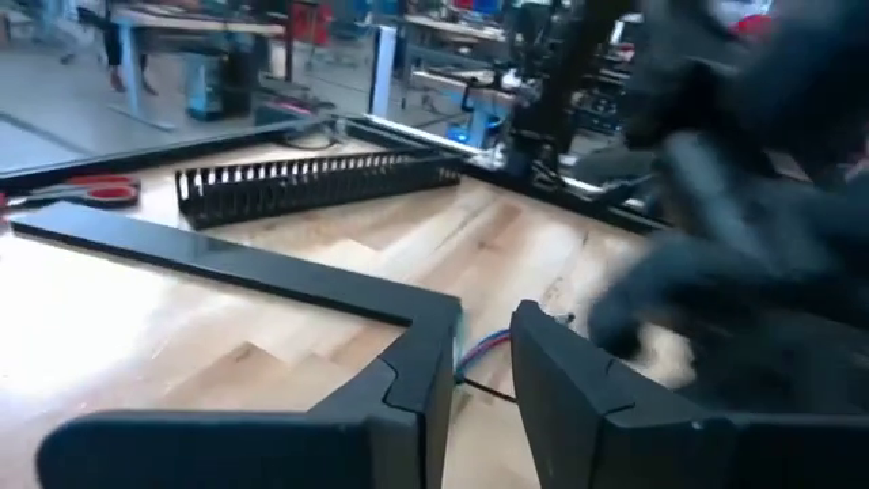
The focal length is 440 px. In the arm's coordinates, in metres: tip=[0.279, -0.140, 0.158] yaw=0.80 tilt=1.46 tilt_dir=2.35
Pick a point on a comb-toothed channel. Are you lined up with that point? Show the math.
Comb-toothed channel: at (319, 182)
Going straight down, the gripper lands: below the picture
Gap right in the picture ~ -0.128 m
Gap up in the picture ~ 0.410 m
Picture right, in the arm's axes = (cos(yaw), sin(yaw)) = (cos(0.80), sin(0.80)) = (0.697, 0.717)
Picture up, in the arm's axes = (-sin(yaw), cos(yaw)) = (-0.717, 0.697)
Move = gap right * picture right + gap up * picture up = -0.128 * (0.697, 0.717) + 0.410 * (-0.717, 0.697) = (-0.383, 0.194) m
Goal = tip + move = (0.279, -0.140) + (-0.383, 0.194) = (-0.104, 0.054) m
Distance to move = sqrt((-0.383)**2 + 0.194**2) = 0.429 m
Lined up (within 0.02 m)? 0.429 >= 0.02, so no
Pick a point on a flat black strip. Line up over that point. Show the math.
Flat black strip: at (232, 265)
Going straight down, the gripper lands: below the picture
Gap right in the picture ~ -0.160 m
Gap up in the picture ~ 0.246 m
Picture right, in the arm's axes = (cos(yaw), sin(yaw)) = (cos(0.80), sin(0.80)) = (0.697, 0.717)
Picture up, in the arm's axes = (-sin(yaw), cos(yaw)) = (-0.717, 0.697)
Move = gap right * picture right + gap up * picture up = -0.160 * (0.697, 0.717) + 0.246 * (-0.717, 0.697) = (-0.288, 0.057) m
Goal = tip + move = (0.279, -0.140) + (-0.288, 0.057) = (-0.009, -0.083) m
Distance to move = sqrt((-0.288)**2 + 0.057**2) = 0.294 m
Lined up before the move (within 0.02 m)? 0.294 >= 0.02, so no
